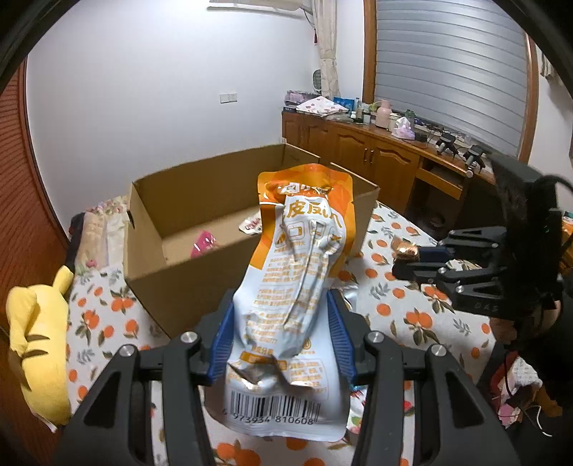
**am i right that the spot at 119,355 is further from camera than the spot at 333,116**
no

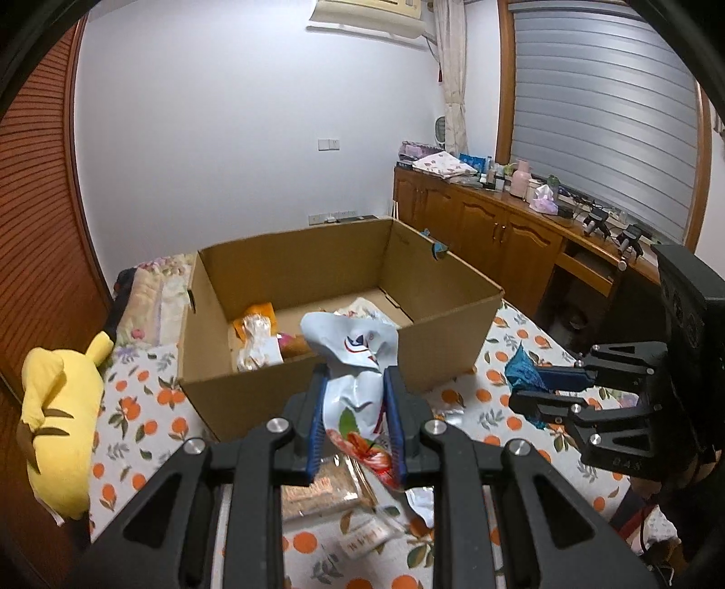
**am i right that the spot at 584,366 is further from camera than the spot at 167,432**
no

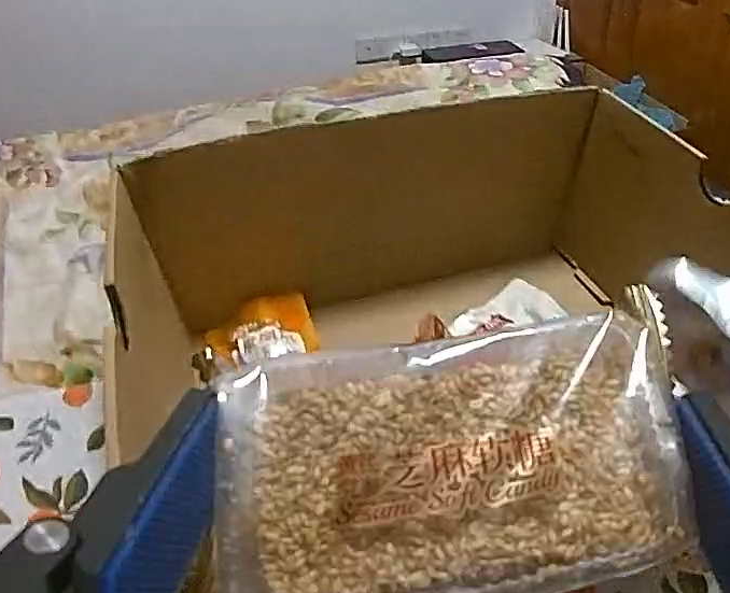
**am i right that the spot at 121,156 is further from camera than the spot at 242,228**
yes

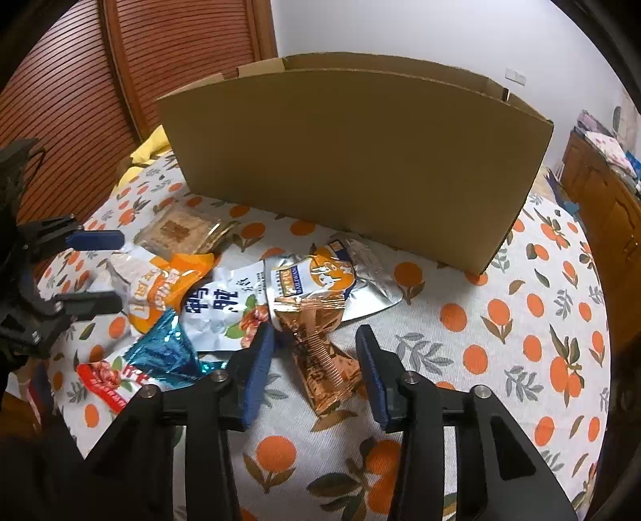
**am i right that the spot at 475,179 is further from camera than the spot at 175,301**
no

